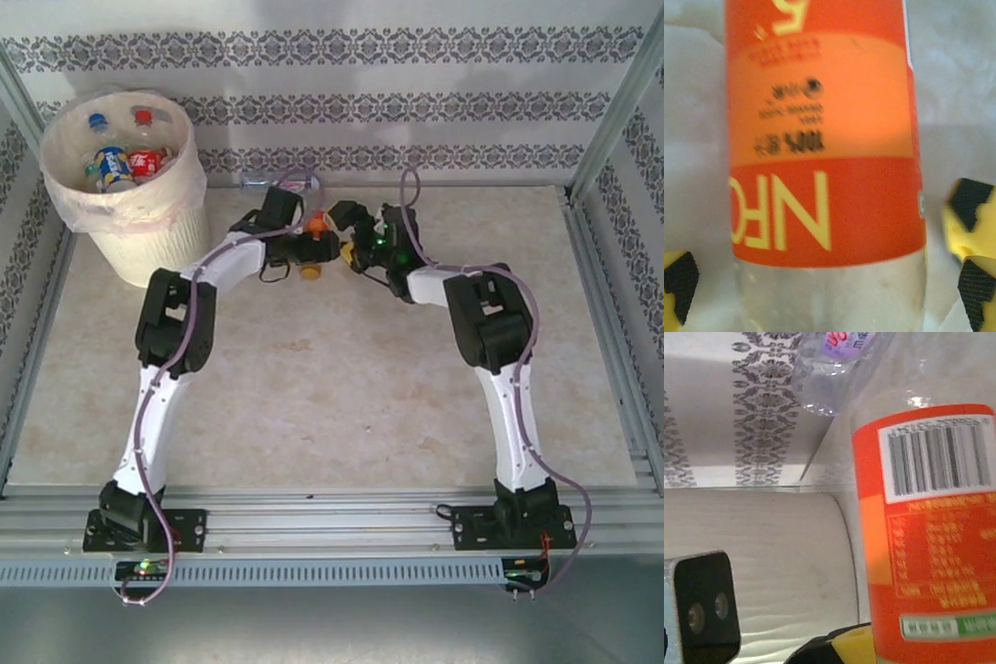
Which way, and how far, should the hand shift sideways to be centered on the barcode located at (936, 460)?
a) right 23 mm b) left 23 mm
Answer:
a)
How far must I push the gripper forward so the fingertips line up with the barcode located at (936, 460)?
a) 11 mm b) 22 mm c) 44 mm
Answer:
c)
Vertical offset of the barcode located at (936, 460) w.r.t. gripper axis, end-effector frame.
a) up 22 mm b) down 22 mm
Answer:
a)
